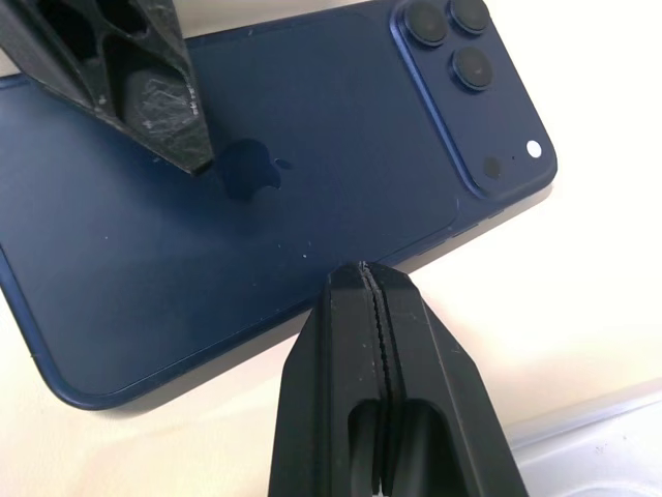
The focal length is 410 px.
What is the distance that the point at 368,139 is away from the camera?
4.52 inches

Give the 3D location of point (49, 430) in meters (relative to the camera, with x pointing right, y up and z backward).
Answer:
(-0.062, -0.041, -0.091)

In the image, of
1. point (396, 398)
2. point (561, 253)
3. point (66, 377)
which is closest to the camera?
point (396, 398)

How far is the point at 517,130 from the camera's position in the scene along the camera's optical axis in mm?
144

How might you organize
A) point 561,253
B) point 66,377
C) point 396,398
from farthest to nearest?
1. point 561,253
2. point 66,377
3. point 396,398

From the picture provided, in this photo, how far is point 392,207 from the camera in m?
0.113

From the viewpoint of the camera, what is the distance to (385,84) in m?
0.123

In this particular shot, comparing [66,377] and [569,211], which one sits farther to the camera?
[569,211]

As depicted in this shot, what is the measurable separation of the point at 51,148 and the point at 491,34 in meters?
0.145

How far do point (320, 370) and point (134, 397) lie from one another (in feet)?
0.164

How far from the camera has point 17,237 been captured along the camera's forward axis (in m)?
0.085

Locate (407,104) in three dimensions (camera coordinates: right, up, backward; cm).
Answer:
(2.5, 4.4, -12.6)

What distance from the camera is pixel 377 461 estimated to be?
6.2cm

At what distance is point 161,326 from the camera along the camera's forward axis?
0.091 m

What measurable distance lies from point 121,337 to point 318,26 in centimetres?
9.7

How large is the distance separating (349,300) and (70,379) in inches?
2.42

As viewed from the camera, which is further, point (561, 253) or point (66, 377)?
point (561, 253)

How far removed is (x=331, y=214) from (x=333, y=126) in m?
0.025

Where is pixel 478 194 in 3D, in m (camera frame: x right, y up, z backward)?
(0.049, 0.017, -0.131)

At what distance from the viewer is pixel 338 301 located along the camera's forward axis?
0.238 ft

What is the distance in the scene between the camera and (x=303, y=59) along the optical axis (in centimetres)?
11.2

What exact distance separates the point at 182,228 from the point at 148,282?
0.015 meters
